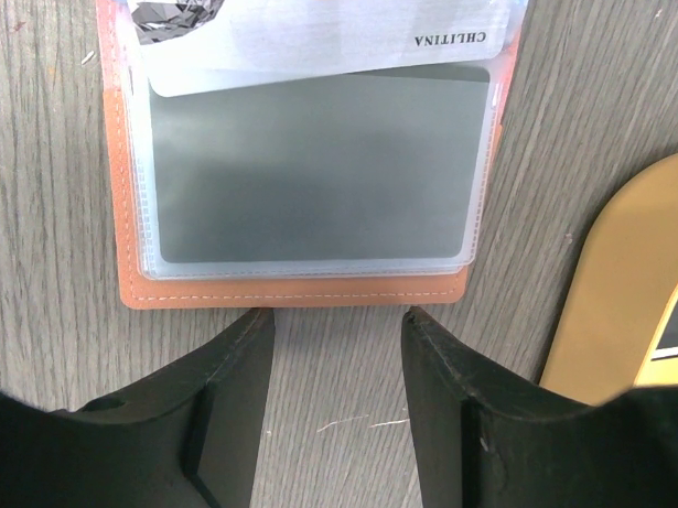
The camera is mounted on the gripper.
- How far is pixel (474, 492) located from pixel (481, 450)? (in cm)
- Just about 0.8 cm.
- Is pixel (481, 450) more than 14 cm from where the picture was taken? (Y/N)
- N
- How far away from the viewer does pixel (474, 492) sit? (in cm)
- Estimated at 6.6 cm.
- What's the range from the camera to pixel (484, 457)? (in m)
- I'd estimate 0.061 m.
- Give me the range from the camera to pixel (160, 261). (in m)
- Approximately 0.125 m.
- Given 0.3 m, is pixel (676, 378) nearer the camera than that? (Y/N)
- Y
